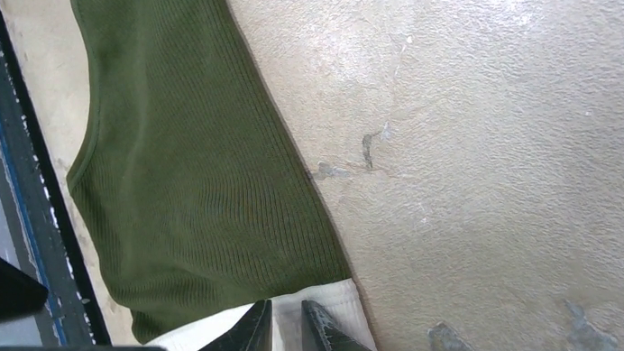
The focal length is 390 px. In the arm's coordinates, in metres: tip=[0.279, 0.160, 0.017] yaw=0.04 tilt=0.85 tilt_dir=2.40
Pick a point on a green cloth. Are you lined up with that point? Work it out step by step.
Green cloth: at (197, 201)
Going straight down, the gripper lands at: (297, 301)
Offset right in the picture ~ -0.058 m
Offset up in the picture ~ 0.033 m
Picture right, in the arm's axes = (cos(yaw), sin(yaw)) = (cos(0.04), sin(0.04)) = (0.999, 0.040)
Picture up, in the arm's axes = (-sin(yaw), cos(yaw)) = (-0.040, 0.999)
Move = offset right * picture right + offset up * picture up = -0.058 * (0.999, 0.040) + 0.033 * (-0.040, 0.999) = (-0.059, 0.031) m
Goal = tip + move = (0.279, 0.160) + (-0.059, 0.031) = (0.220, 0.191) m
Distance to move = sqrt((-0.059)**2 + 0.031**2) = 0.067 m
Lined up (within 0.02 m)? 0.067 >= 0.02, so no
